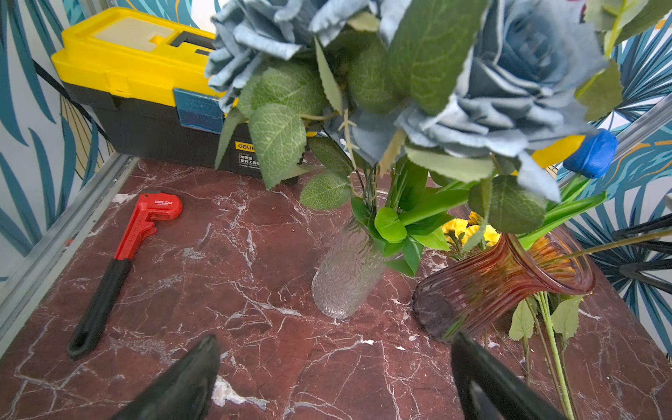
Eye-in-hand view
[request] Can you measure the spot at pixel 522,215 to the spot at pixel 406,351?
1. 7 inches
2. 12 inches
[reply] 2. 12 inches
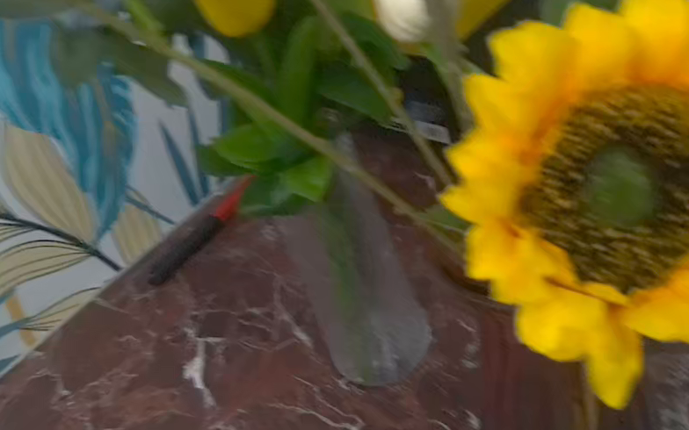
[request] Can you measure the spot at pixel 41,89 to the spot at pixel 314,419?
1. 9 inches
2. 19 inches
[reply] 2. 19 inches
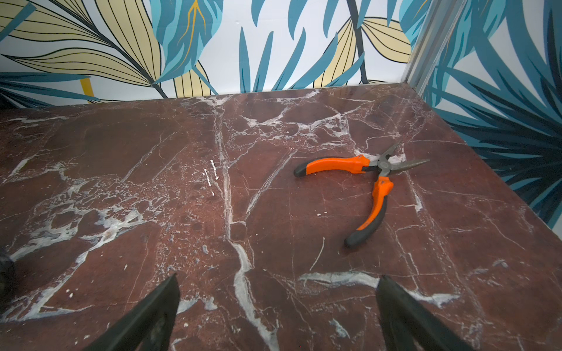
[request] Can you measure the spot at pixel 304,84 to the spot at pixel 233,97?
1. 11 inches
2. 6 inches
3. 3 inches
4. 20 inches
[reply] 2. 6 inches
